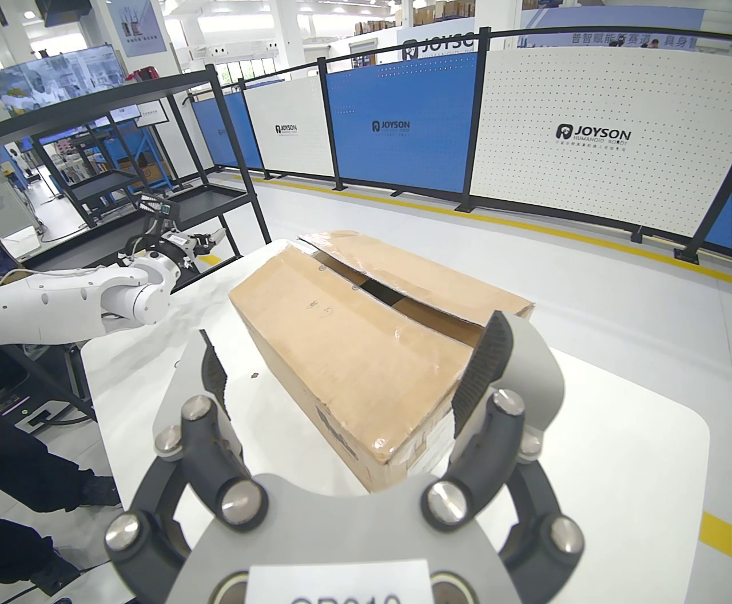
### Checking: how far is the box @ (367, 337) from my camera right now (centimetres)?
28.1

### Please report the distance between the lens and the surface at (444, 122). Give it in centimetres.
210.1

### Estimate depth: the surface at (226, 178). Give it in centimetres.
332.3

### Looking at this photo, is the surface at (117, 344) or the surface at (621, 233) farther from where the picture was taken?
surface at (621, 233)

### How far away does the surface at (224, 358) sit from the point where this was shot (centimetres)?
51.9

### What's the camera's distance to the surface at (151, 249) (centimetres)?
52.4

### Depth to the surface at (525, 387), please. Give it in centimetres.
7.8

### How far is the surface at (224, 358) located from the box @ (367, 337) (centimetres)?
35.7

